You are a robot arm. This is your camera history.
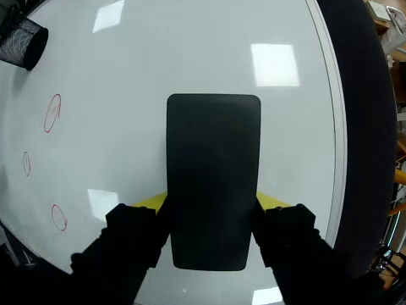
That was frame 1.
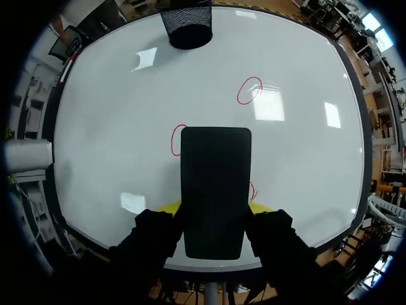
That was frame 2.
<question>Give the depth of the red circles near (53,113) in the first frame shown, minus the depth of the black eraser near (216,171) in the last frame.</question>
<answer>3.4 inches</answer>
